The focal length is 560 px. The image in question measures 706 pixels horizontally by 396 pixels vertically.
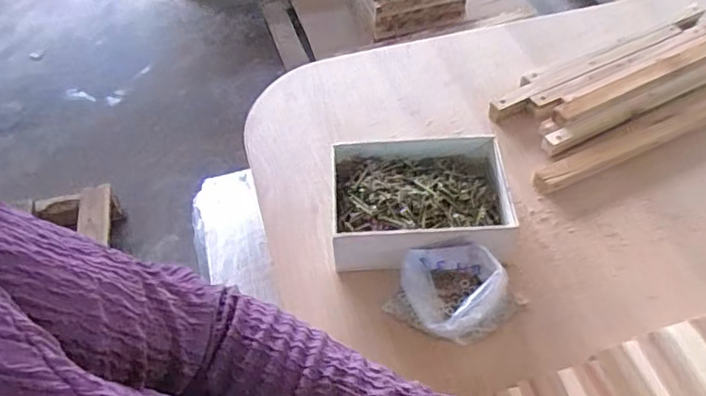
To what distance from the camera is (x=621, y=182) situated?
0.688m

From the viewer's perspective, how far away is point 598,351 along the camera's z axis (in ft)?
1.786

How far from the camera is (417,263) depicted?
598 millimetres

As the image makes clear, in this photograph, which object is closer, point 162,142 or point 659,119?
point 659,119

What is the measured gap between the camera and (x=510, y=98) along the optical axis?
2.482 ft

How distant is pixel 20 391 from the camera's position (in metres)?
0.205

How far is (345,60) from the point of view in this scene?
0.838m

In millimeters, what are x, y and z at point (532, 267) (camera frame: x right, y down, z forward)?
(198, 77, 619)

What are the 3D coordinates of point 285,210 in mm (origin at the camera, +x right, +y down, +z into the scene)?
(-83, 16, 689)

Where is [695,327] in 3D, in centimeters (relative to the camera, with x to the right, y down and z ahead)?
(33.7, 12.8, 55.3)

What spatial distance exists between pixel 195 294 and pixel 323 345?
0.090 m

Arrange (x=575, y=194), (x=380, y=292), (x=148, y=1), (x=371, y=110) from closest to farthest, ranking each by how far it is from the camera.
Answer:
(x=380, y=292), (x=575, y=194), (x=371, y=110), (x=148, y=1)

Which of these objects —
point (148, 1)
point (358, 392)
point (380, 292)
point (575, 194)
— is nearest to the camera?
point (358, 392)

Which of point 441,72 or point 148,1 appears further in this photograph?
point 148,1

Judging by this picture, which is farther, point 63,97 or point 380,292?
point 63,97

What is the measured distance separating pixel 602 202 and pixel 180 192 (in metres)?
1.503

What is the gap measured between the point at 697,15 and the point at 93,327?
0.963 meters

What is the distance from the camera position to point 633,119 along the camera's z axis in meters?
0.738

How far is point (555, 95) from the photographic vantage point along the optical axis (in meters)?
0.759

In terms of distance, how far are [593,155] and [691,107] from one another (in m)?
0.172

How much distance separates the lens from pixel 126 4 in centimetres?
214.7

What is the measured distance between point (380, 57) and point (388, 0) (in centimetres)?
109.4

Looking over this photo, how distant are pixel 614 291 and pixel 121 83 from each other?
5.916ft
